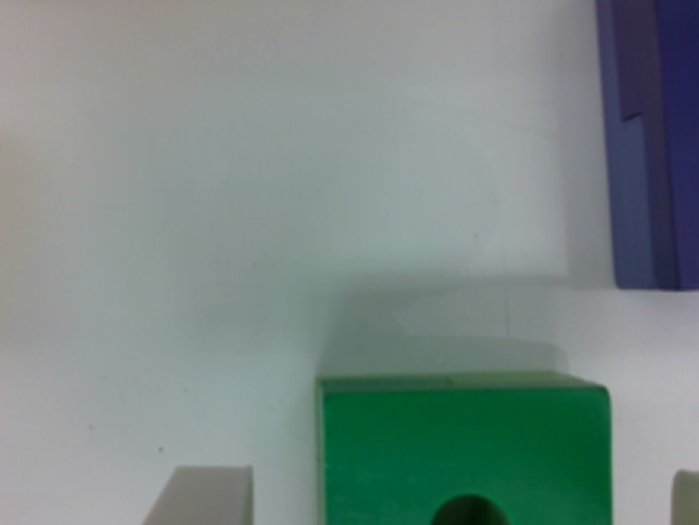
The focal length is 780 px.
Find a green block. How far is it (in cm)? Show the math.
Location: (467, 485)
Opposite edges: (322, 488), (611, 484)
Size in the image = √((611 - 322)² + (488 - 484)²) = 289 px
Physical size ≈ 5.8 cm
Depth = focal length · physical size / size in the image = 780 · 5.8 / 289 = 15.7 cm
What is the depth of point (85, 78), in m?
0.18
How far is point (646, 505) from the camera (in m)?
0.19
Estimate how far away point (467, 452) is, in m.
0.16
